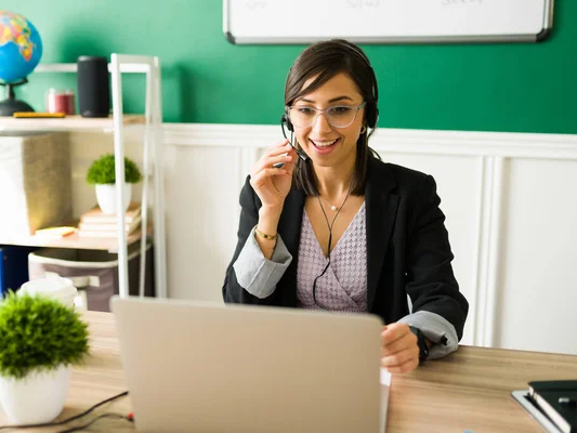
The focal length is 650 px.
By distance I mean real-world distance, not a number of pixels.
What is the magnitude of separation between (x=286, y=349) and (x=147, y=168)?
1825mm

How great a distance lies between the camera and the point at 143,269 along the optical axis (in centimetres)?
242

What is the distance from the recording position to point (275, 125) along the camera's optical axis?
2.42 metres

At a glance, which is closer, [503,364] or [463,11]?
[503,364]

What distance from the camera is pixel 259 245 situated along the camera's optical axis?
4.54ft

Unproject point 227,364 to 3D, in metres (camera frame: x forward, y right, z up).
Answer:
(0.75, -0.07, -0.17)

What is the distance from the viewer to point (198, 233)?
2567 millimetres

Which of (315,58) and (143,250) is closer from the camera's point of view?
(315,58)

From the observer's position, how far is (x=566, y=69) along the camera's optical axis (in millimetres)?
2189

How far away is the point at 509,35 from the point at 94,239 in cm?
162

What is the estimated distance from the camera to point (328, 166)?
148 cm

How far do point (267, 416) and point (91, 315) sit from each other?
2.16 feet

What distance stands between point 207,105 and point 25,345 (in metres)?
1.75

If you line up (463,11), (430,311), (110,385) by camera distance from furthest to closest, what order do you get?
(463,11) → (430,311) → (110,385)

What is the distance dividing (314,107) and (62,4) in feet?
5.20

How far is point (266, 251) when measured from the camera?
139 cm

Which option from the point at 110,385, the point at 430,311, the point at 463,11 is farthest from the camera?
the point at 463,11

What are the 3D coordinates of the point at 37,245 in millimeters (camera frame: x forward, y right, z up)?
(2327, -904, -103)

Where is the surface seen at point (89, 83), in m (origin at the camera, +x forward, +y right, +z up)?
(2.29, -0.70, 0.47)

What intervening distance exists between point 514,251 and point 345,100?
47.9 inches

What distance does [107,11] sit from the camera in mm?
2499

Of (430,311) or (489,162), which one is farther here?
(489,162)

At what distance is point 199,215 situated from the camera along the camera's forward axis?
8.39 ft
